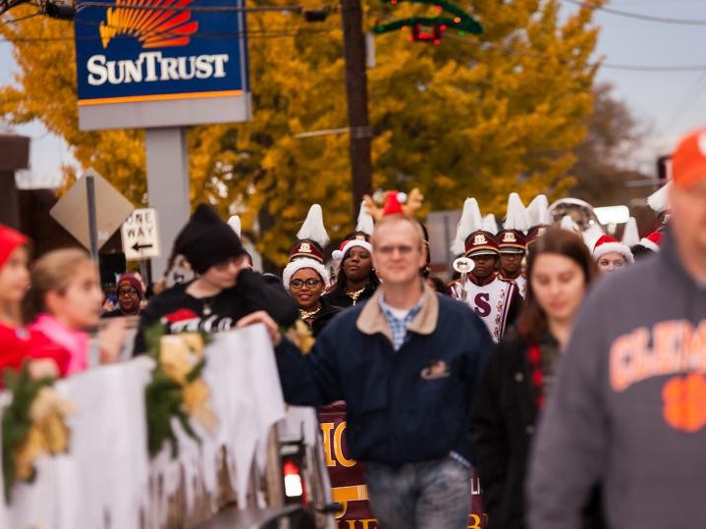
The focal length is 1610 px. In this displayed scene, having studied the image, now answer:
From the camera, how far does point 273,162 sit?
96.4 feet

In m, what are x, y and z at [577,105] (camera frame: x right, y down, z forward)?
(4.61, -3.26, 32.96)

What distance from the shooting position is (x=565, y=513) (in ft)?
13.2

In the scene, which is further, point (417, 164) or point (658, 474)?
point (417, 164)

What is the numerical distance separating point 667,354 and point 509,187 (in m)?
27.9

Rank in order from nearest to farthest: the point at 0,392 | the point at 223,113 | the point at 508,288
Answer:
the point at 0,392
the point at 508,288
the point at 223,113

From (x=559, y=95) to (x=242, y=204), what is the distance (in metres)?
7.12

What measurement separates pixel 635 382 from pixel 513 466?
72.2 inches

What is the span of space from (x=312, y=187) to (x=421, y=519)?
23207 millimetres

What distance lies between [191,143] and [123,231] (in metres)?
7.34

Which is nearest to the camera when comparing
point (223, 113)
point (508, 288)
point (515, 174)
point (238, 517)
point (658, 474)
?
point (658, 474)

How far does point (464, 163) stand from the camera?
32.2 metres

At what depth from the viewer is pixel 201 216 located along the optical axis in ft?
24.8

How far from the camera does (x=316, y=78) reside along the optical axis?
29690mm

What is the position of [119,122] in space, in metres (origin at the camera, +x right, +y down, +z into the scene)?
(-3.92, -2.39, 27.04)

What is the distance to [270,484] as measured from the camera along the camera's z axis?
7017 millimetres

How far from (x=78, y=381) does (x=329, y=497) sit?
291cm

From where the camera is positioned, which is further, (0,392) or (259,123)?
(259,123)

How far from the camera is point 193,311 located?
7.24 meters

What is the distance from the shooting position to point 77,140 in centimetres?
3000

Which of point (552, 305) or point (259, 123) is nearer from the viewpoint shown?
point (552, 305)

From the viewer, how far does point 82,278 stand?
19.3ft

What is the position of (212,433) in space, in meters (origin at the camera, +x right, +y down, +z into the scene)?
(-0.55, 0.66, 6.28)
